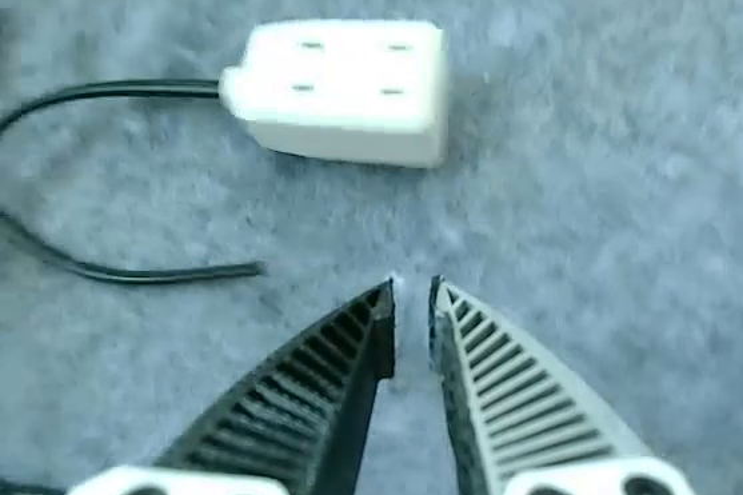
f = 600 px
<question>Want the black lead farther from the image centre? Push it from which side, right or left?</question>
<answer>Right</answer>
<question>Compared with the white four-slot socket, which side edge of the frame is the black lead farther from, right or left?</question>
<answer>Right</answer>
